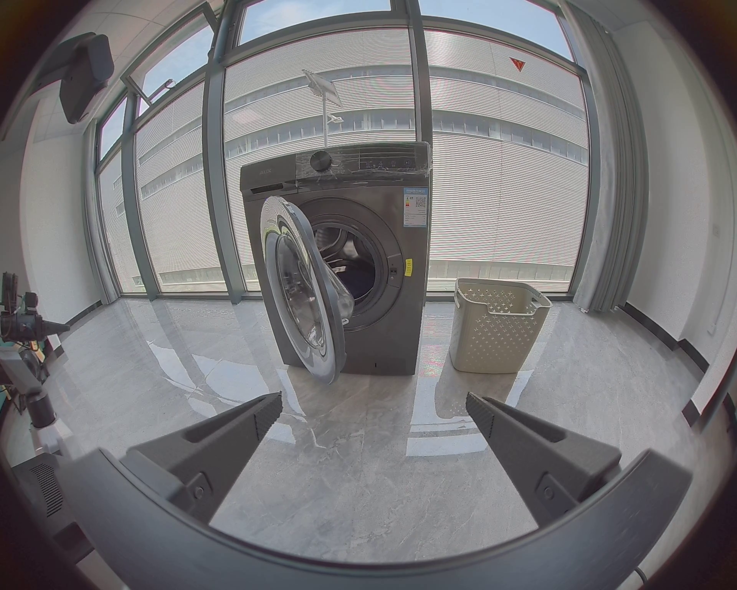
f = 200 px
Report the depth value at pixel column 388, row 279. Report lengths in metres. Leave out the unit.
0.621
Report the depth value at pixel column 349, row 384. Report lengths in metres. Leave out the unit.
0.774
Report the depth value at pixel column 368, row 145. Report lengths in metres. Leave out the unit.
0.460
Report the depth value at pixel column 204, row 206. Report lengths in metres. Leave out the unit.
1.267
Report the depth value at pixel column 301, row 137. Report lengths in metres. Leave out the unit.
1.064
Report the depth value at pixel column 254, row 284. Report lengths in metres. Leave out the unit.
1.575
